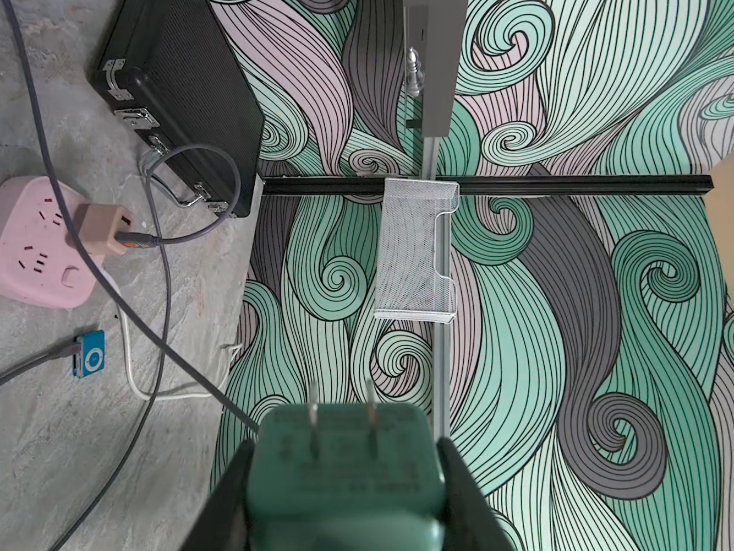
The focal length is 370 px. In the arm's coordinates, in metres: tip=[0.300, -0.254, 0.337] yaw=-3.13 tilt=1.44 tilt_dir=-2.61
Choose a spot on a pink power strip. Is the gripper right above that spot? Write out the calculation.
Pink power strip: at (25, 262)
Spot straight below the gripper: left of the picture
Error right in the picture ≈ 0.163 m
Error up in the picture ≈ 0.047 m
Picture right, in the arm's axes = (cos(yaw), sin(yaw)) = (cos(-3.13), sin(-3.13)) = (-1.000, -0.012)
Picture up, in the arm's axes = (-sin(yaw), cos(yaw)) = (0.012, -1.000)
Move = error right × picture right + error up × picture up = 0.163 × (-1.000, -0.012) + 0.047 × (0.012, -1.000) = (-0.162, -0.049) m
Goal = tip + move = (0.300, -0.254) + (-0.162, -0.049) = (0.138, -0.303) m
Distance to move = √((-0.162)² + (-0.049)²) = 0.169 m
Lined up (within 0.02 m)? 0.169 ≥ 0.02, so no
